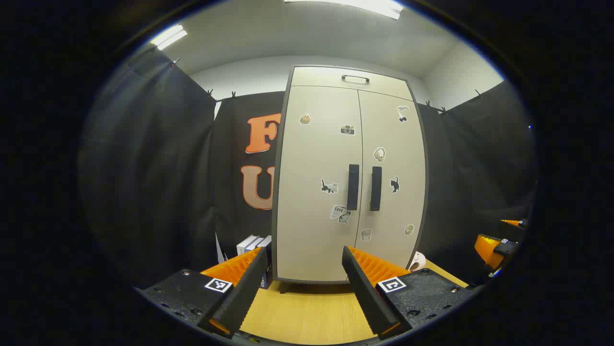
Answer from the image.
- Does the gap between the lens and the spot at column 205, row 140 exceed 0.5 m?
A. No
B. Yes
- B. Yes
